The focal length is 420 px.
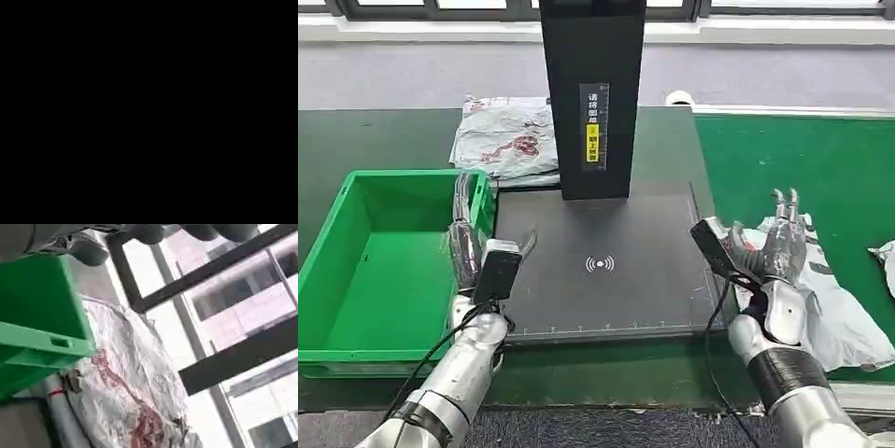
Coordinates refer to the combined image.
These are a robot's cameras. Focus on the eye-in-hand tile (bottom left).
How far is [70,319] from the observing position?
34.3 cm

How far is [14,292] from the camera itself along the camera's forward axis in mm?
367

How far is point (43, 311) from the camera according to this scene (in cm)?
35.4

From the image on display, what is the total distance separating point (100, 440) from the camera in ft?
1.182

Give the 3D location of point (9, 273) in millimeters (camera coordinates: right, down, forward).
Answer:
(-127, -57, 374)

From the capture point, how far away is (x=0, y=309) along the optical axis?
369 mm

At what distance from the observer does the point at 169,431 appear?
1.432 ft

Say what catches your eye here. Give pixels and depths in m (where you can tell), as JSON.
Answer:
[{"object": "green box", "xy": [4, 327]}, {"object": "parcel", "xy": [137, 422], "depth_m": 0.404}]

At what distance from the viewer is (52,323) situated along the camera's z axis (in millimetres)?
348

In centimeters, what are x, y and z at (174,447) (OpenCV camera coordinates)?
(2.7, 11.6, 43.2)

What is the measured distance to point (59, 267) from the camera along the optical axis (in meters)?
0.356
